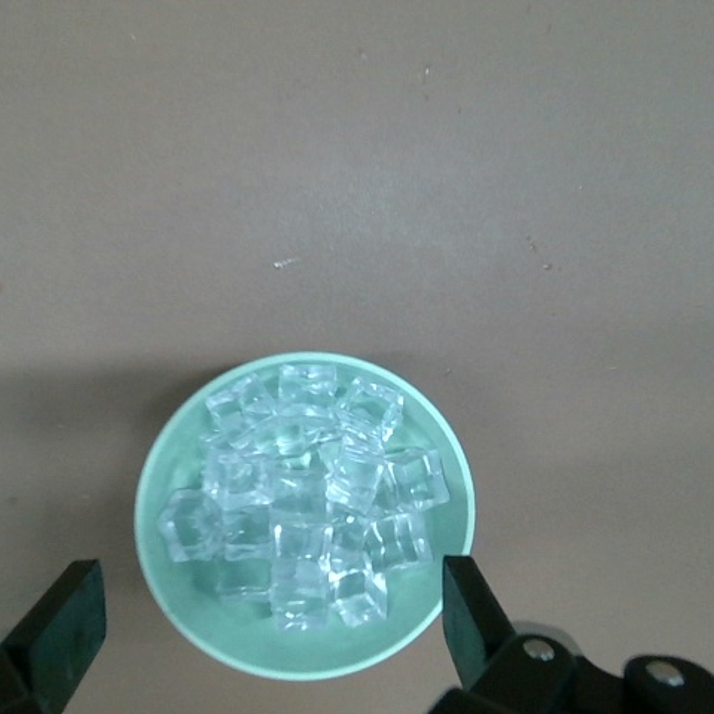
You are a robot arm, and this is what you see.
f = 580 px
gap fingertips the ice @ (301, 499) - 83 millimeters
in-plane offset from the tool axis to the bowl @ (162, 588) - Left: 47 millimeters and down: 38 millimeters
